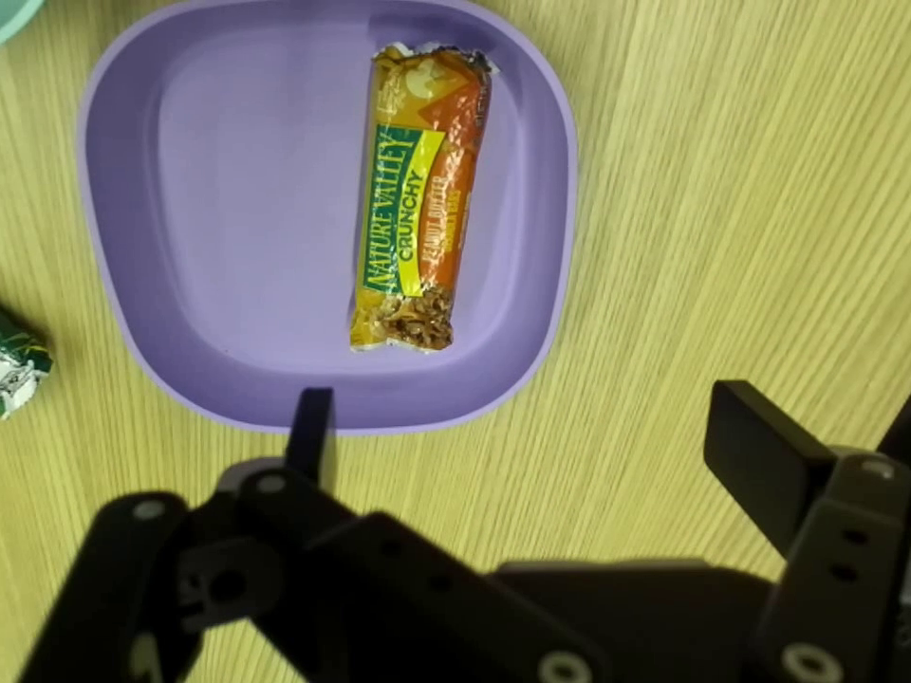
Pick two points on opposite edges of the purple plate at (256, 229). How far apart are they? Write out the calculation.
Actual size ≈ 18.7 cm
Edges: (87, 217), (573, 217)
Size in pixels = 573 − 87 = 486 px
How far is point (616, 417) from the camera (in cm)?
35.2
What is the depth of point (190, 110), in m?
0.28
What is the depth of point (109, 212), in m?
0.28
